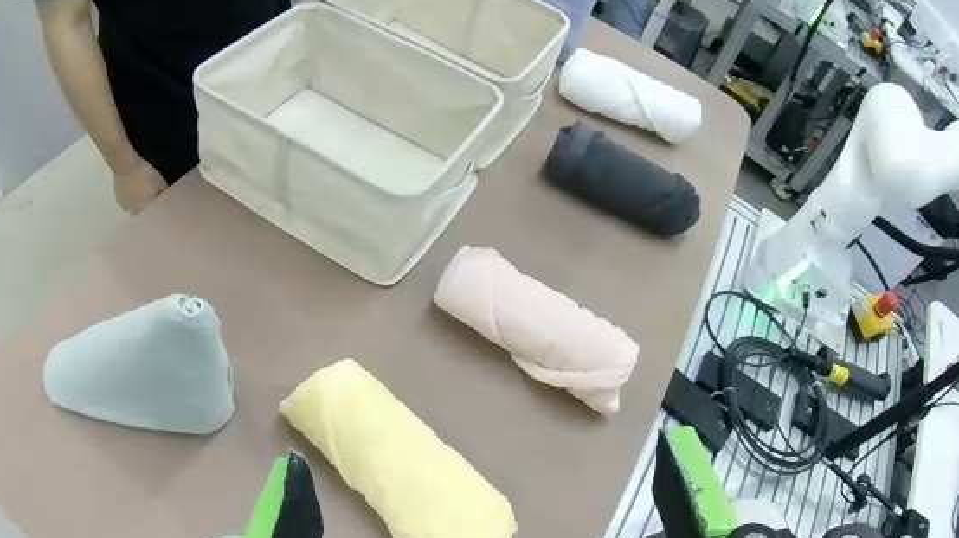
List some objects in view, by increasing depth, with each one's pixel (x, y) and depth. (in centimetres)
light blue rolled towel: [163, 364]; 45.7 cm
pink rolled towel: [559, 343]; 58.7 cm
dark gray rolled towel: [582, 161]; 75.2 cm
beige fabric storage bin: [347, 135]; 77.5 cm
white rolled towel: [598, 83]; 86.1 cm

